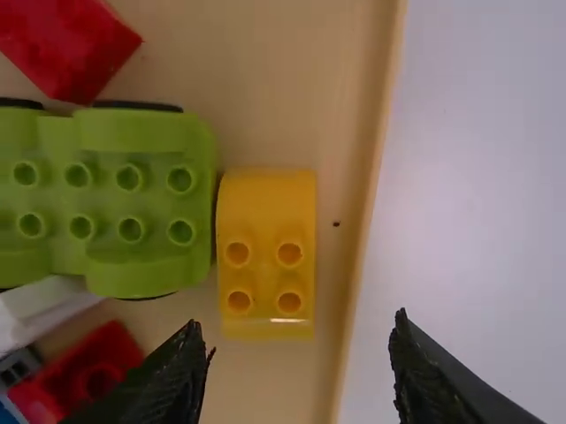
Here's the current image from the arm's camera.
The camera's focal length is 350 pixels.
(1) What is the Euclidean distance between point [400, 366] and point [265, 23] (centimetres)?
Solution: Roughly 11.3 centimetres.
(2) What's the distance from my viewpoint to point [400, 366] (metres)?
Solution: 0.086 metres, roughly.
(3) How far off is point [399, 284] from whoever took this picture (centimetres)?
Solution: I'd say 13.5 centimetres.
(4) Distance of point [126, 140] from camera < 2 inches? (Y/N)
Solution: N
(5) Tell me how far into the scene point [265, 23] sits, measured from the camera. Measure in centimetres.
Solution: Close to 11.6 centimetres.
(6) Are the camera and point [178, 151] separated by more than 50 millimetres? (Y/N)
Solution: Y
